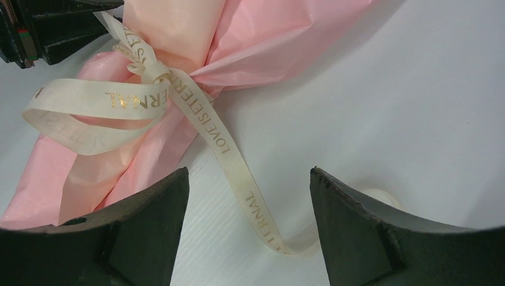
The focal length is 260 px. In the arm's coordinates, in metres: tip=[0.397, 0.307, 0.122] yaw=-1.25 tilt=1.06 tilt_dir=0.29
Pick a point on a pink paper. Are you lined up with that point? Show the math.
Pink paper: at (274, 34)
Going straight down, the gripper lands at: (244, 179)
Gap right in the picture: about 0.021 m
Gap up in the picture: about 0.111 m
Picture right, in the arm's axes = (cos(yaw), sin(yaw)) = (cos(-1.25), sin(-1.25)) = (0.315, -0.949)
Picture up, in the arm's axes = (-sin(yaw), cos(yaw)) = (0.949, 0.315)
Move = gap right * picture right + gap up * picture up = 0.021 * (0.315, -0.949) + 0.111 * (0.949, 0.315) = (0.112, 0.015) m
Goal = tip + move = (0.397, 0.307) + (0.112, 0.015) = (0.509, 0.322) m
Distance to move = sqrt(0.112^2 + 0.015^2) = 0.113 m
Lined up (within 0.02 m)? 0.113 >= 0.02, so no
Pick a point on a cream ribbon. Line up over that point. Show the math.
Cream ribbon: at (69, 96)
Going straight down, the gripper lands at: (244, 179)
Gap right in the picture: about -0.115 m
Gap up in the picture: about 0.049 m
Picture right, in the arm's axes = (cos(yaw), sin(yaw)) = (cos(-1.25), sin(-1.25)) = (0.315, -0.949)
Picture up, in the arm's axes = (-sin(yaw), cos(yaw)) = (0.949, 0.315)
Move = gap right * picture right + gap up * picture up = -0.115 * (0.315, -0.949) + 0.049 * (0.949, 0.315) = (0.010, 0.125) m
Goal = tip + move = (0.397, 0.307) + (0.010, 0.125) = (0.407, 0.432) m
Distance to move = sqrt(0.010^2 + 0.125^2) = 0.125 m
Lined up before the move (within 0.02 m)? 0.125 >= 0.02, so no
